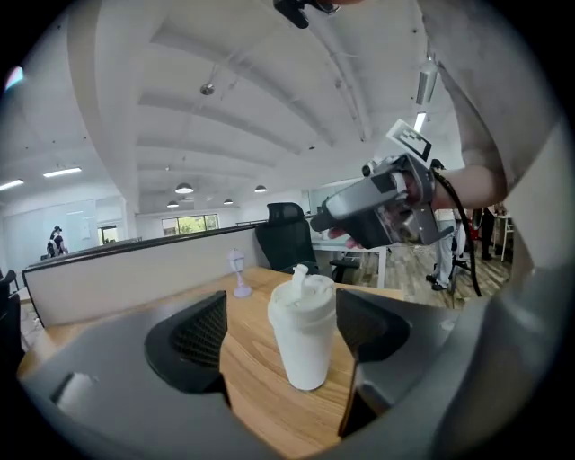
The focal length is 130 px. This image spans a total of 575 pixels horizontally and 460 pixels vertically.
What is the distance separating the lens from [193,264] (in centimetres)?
60.3

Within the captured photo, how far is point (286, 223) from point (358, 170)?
499.4 cm

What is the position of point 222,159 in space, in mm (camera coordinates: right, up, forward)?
(-2406, 2667, 4710)

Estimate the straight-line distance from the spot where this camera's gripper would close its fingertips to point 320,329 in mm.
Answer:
64

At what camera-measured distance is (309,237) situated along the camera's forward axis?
1.184 m

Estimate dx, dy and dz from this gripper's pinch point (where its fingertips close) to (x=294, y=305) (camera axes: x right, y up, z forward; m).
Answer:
(0.003, -0.030, 0.022)

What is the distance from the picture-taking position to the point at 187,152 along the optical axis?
3.556m

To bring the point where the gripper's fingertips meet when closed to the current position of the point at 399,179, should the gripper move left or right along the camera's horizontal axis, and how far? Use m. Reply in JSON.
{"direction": "right", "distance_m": 0.120}

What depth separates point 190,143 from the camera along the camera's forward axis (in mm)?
3309

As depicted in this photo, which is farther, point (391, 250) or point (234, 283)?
point (391, 250)

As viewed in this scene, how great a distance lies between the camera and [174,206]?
5.101m

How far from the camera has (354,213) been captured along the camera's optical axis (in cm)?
12.2

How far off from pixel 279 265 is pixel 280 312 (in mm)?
824

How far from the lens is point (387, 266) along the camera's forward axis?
206.6 centimetres

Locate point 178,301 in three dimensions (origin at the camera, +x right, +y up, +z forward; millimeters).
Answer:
(-448, -314, 446)

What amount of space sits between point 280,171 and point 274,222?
19.298 feet

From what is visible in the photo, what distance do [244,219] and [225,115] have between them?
5170 mm

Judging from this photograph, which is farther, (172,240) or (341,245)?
(341,245)

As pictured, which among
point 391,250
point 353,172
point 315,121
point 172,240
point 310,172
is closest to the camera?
point 172,240

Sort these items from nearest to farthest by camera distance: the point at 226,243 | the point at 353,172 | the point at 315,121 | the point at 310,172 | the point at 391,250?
the point at 226,243
the point at 391,250
the point at 315,121
the point at 353,172
the point at 310,172

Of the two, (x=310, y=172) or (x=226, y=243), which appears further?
(x=310, y=172)

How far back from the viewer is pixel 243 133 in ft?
11.753

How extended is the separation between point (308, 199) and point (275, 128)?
135.45 inches

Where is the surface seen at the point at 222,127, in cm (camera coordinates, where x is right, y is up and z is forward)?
(-171.2, 279.9, 306.9)

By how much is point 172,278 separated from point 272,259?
601 mm

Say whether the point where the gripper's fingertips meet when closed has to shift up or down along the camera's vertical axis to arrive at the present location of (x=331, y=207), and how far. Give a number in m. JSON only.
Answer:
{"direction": "up", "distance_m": 0.073}

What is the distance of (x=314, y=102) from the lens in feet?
8.397
